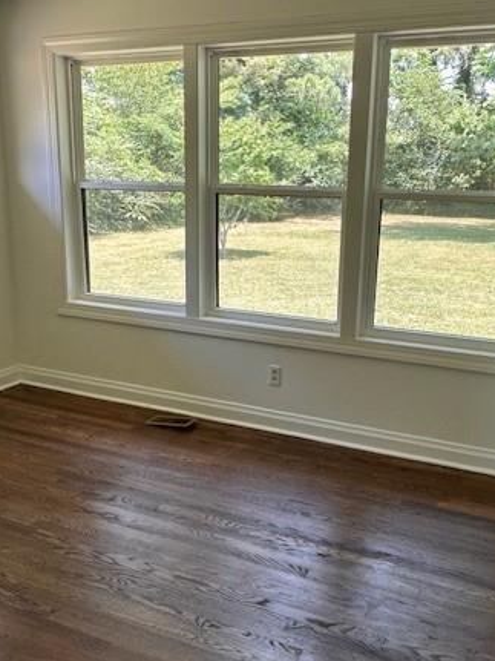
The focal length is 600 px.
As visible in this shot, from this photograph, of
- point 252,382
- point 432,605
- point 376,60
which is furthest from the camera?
point 252,382

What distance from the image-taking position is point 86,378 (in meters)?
4.08

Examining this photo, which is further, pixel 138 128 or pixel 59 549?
pixel 138 128

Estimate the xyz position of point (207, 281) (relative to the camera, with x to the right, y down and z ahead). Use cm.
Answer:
(-23, -29, 355)

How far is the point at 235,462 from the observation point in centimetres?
310

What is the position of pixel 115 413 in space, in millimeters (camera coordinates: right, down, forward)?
(-810, 515, 3772)

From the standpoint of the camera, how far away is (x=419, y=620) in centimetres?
193

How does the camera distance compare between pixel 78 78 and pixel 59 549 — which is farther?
pixel 78 78

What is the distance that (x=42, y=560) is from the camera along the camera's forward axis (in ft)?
7.47

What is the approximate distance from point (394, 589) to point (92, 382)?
8.42 feet

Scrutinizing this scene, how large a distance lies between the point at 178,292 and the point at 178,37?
140 centimetres

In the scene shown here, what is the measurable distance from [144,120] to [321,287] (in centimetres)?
144

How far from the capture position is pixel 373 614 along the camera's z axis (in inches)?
77.2

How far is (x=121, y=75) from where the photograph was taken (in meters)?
3.62

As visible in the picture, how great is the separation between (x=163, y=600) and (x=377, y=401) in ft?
5.21

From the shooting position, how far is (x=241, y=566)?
7.30ft

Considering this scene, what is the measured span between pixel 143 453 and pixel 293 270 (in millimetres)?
1277

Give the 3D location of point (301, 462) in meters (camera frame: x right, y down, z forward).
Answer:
(0.28, 0.69, 3.10)

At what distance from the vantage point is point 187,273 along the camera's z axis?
357 centimetres

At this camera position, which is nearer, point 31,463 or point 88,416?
point 31,463

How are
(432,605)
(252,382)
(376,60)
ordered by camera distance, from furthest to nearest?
(252,382) > (376,60) > (432,605)

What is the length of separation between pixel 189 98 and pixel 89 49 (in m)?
0.72

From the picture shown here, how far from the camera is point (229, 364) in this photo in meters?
3.55
